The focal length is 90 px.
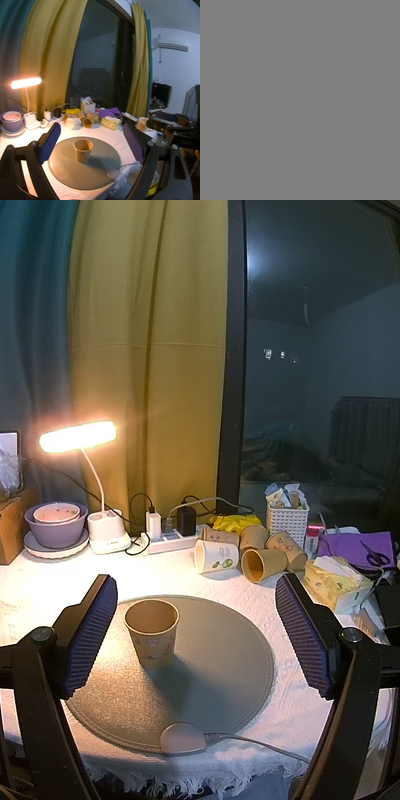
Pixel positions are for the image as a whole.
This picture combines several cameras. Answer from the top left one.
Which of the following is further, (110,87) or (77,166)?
(110,87)

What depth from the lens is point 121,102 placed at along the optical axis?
1347 millimetres

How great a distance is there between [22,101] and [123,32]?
1588 mm

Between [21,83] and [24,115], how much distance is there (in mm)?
260

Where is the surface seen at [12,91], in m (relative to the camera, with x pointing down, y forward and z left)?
(-0.054, 0.374, 0.510)

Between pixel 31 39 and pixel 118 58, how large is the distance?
1159 mm

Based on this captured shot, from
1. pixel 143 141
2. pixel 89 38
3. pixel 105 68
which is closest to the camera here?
pixel 143 141

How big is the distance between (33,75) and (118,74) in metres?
1.116

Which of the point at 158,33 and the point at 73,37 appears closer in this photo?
the point at 73,37

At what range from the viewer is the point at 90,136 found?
531mm

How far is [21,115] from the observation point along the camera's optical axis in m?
0.415

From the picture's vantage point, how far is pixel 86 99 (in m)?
0.761

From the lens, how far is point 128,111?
1311 mm

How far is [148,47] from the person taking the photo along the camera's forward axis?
1.178 metres

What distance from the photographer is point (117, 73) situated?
4.337 feet

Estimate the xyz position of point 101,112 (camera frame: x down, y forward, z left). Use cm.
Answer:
(10.6, 82.0, -1.6)

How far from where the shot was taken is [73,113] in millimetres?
686
